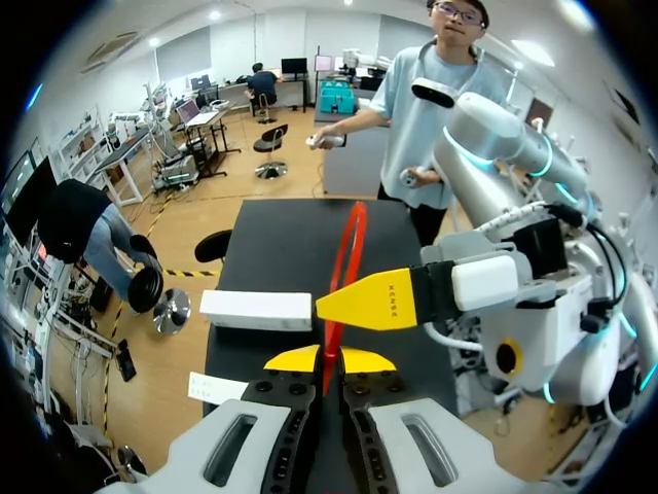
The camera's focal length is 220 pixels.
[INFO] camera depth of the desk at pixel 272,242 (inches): 28.6
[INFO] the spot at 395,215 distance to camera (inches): 33.2
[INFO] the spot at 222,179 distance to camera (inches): 88.4
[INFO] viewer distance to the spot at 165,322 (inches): 47.4
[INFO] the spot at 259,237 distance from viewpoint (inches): 29.0
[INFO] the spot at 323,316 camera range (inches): 4.2
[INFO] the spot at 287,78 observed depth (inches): 126.9
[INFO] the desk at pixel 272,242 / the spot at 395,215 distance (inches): 19.1
